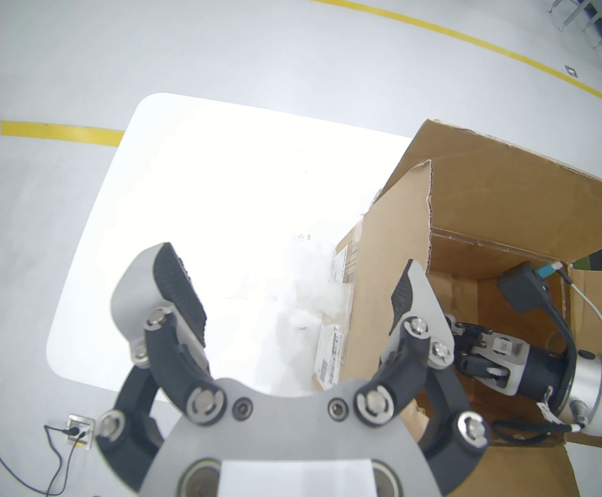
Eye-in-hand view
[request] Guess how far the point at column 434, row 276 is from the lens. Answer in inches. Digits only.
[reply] 17
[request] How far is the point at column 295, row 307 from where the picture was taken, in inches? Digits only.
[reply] 16
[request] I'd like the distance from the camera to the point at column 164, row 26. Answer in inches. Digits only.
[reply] 53
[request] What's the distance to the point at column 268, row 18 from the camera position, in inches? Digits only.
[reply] 56
